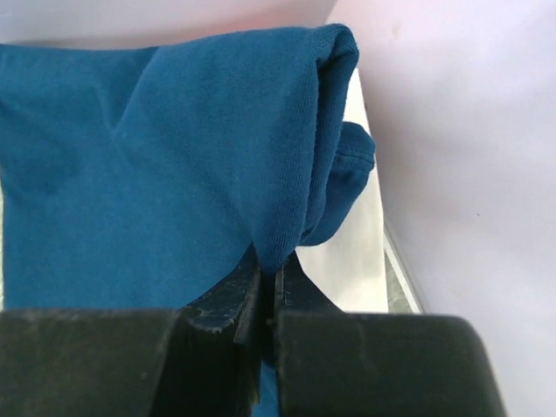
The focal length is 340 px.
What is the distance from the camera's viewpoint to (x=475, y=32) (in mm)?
201

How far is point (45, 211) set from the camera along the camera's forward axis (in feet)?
0.769

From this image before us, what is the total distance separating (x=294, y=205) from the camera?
0.118 meters

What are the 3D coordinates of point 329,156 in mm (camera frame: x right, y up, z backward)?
(20, 20, -134)

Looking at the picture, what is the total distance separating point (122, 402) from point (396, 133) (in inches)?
12.53

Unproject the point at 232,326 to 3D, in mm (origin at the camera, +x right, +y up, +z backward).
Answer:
(-8, -21, -61)

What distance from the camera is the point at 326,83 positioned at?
0.124m

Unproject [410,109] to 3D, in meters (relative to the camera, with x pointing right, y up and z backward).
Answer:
(0.110, 0.082, -0.281)

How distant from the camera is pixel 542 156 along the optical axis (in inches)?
7.67

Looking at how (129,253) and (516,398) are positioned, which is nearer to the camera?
(129,253)

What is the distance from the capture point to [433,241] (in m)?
0.326

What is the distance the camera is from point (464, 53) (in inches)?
8.37

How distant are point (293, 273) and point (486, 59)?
0.621 ft

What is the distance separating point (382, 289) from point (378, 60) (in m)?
0.195

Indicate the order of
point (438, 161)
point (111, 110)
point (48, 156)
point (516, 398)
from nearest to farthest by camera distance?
1. point (111, 110)
2. point (48, 156)
3. point (438, 161)
4. point (516, 398)

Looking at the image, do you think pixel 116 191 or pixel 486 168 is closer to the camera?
pixel 116 191

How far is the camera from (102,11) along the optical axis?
0.208 metres

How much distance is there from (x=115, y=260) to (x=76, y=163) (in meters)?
0.069

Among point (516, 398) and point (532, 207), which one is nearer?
point (532, 207)

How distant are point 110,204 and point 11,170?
0.260 ft

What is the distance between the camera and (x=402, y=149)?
312 millimetres

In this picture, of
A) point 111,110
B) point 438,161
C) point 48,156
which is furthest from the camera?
point 438,161

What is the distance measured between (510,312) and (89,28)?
369 millimetres
